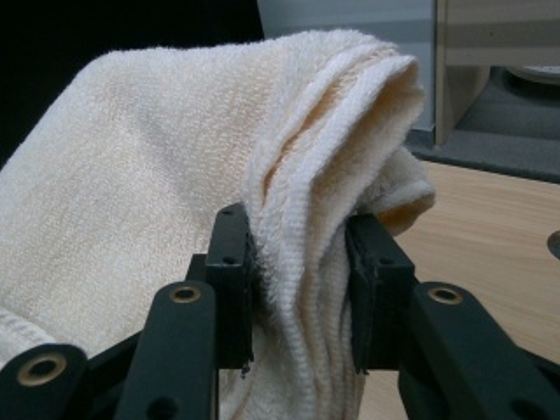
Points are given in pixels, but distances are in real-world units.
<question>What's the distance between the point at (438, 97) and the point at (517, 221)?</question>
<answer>45.1 inches</answer>
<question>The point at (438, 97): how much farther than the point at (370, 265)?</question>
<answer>52.0 inches</answer>
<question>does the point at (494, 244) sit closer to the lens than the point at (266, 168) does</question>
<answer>No</answer>
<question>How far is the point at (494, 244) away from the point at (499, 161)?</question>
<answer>45.6 inches</answer>
